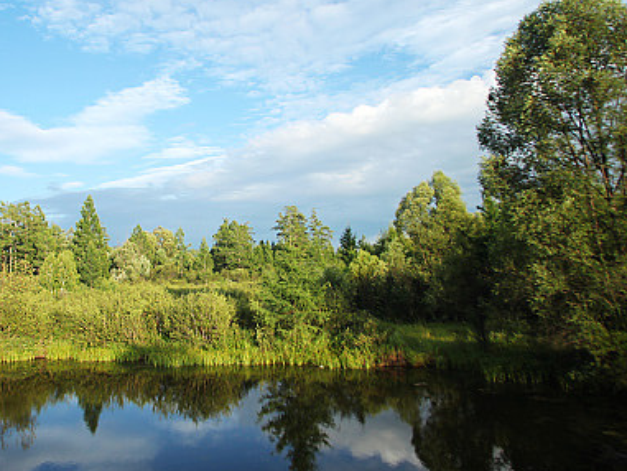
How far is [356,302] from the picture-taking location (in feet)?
116

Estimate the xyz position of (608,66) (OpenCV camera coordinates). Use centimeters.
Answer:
(882, -530, 1670)

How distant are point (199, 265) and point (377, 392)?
56444mm

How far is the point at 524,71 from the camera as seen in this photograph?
18161 millimetres

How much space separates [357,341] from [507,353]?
5.96 m

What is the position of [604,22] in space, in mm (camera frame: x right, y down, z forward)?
(8720, -6661, 16552)

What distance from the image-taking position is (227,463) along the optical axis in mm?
12018

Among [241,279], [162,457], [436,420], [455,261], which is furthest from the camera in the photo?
[241,279]

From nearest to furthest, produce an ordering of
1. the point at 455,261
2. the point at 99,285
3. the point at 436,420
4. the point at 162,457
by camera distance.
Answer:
the point at 162,457 < the point at 436,420 < the point at 455,261 < the point at 99,285

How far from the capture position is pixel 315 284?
24.0 meters

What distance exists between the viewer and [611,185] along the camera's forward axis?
17.0m

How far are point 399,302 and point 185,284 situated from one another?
30.1 meters

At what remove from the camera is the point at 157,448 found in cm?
1281

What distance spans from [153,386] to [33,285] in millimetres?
13704

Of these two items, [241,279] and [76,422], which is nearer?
[76,422]

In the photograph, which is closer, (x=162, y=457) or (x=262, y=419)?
(x=162, y=457)

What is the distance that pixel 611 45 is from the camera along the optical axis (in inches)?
654

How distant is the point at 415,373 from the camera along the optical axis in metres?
21.6

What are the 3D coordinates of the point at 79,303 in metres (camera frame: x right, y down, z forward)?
(-13.50, 4.00, 25.74)

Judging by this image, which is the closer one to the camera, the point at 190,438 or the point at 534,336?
the point at 190,438

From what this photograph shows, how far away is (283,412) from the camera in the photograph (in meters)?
16.2

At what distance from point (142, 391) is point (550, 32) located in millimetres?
19384

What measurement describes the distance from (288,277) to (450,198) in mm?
23178
